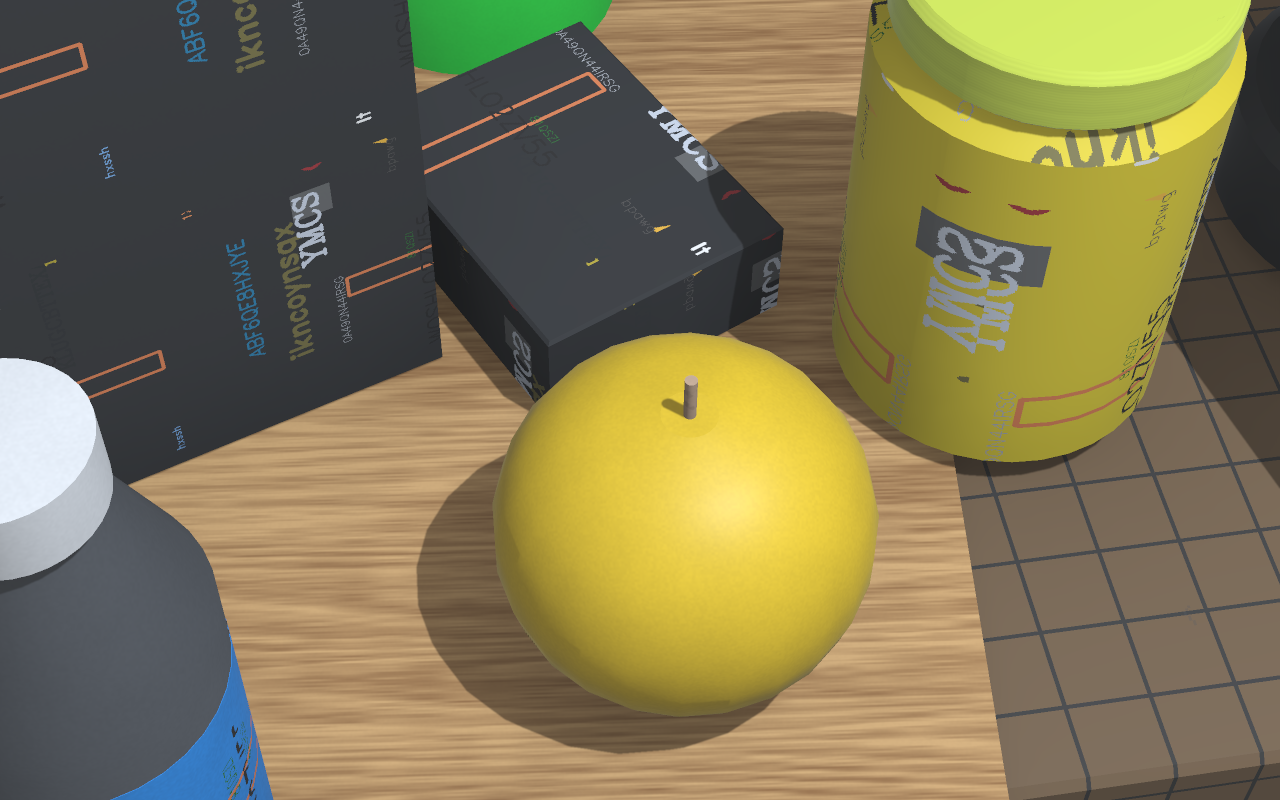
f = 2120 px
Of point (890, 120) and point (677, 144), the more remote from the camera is point (677, 144).
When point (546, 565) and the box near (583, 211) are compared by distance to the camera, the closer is point (546, 565).
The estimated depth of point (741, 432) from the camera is 402 millimeters.
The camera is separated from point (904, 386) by 473 millimeters.
